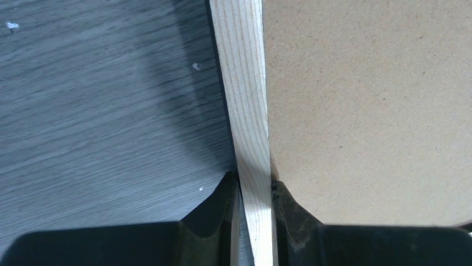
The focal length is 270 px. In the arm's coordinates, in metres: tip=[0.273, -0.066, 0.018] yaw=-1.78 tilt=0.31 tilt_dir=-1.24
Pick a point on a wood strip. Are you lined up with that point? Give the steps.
Wood strip: pixel (236, 14)
Spot straight below the gripper: (256, 177)
Error right in the image ≈ -0.007 m
Error up in the image ≈ 0.085 m
Image right, in the arm's axes = (cos(yaw), sin(yaw)) = (cos(-1.78), sin(-1.78)) = (-0.208, -0.978)
Image up, in the arm's axes = (-sin(yaw), cos(yaw)) = (0.978, -0.208)
Move = error right × image right + error up × image up = -0.007 × (-0.208, -0.978) + 0.085 × (0.978, -0.208) = (0.085, -0.011) m
Target = tip + move = (0.273, -0.066) + (0.085, -0.011) = (0.358, -0.077) m
Length of the move = √(0.085² + (-0.011)²) = 0.086 m
Lined up (within 0.02 m)? 0.086 ≥ 0.02, so no
